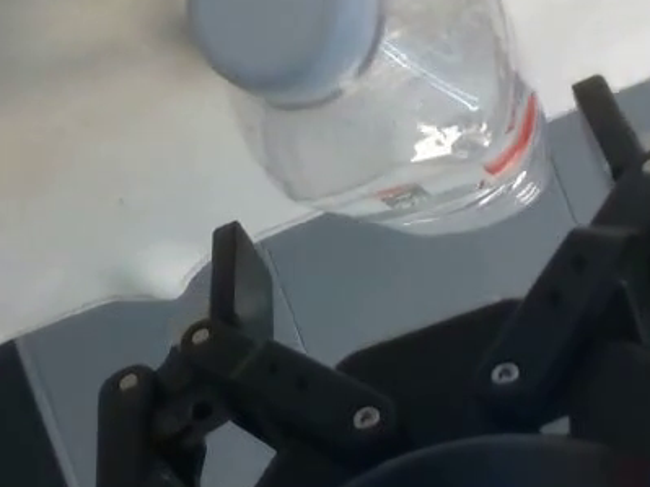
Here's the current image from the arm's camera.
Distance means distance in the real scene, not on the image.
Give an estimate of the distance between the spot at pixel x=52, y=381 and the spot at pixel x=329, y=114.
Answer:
1237 millimetres
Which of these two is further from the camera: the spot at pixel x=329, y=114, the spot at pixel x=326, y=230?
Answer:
the spot at pixel x=326, y=230
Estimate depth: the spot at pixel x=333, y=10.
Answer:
174 millimetres
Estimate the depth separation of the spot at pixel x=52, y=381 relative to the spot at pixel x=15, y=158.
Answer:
1071 millimetres
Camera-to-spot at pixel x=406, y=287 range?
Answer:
1235 millimetres
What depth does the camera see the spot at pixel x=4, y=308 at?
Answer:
605 millimetres
